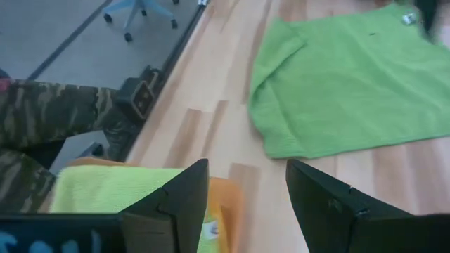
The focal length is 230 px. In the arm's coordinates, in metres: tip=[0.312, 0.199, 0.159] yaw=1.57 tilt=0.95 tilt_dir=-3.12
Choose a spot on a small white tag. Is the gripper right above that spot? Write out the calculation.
Small white tag: at (211, 225)
Where the gripper would land: (241, 227)
Gap right in the image ~ -0.028 m
Gap up in the image ~ -0.004 m
Image right, in the arm's axes = (cos(yaw), sin(yaw)) = (cos(1.57), sin(1.57)) = (0.001, 1.000)
Image up, in the arm's axes = (-sin(yaw), cos(yaw)) = (-1.000, 0.001)
Move = gap right * image right + gap up * image up = -0.028 * (0.001, 1.000) + (-0.004) * (-1.000, 0.001) = (0.004, -0.028) m
Goal = tip + move = (0.312, 0.199) + (0.004, -0.028) = (0.316, 0.171) m
Length of the move = sqrt(0.004**2 + (-0.028)**2) = 0.028 m
Lined up (within 0.02 m)? 0.028 >= 0.02, so no
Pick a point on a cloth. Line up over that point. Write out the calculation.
Cloth: at (350, 87)
Where the gripper would land: (241, 227)
Gap right in the image ~ 0.182 m
Gap up in the image ~ 0.210 m
Image right, in the arm's axes = (cos(yaw), sin(yaw)) = (cos(1.57), sin(1.57)) = (0.001, 1.000)
Image up, in the arm's axes = (-sin(yaw), cos(yaw)) = (-1.000, 0.001)
Move = gap right * image right + gap up * image up = 0.182 * (0.001, 1.000) + 0.210 * (-1.000, 0.001) = (-0.210, 0.182) m
Goal = tip + move = (0.312, 0.199) + (-0.210, 0.182) = (0.102, 0.381) m
Length of the move = sqrt((-0.210)**2 + 0.182**2) = 0.278 m
Lined up before the move (within 0.02 m)? 0.278 >= 0.02, so no
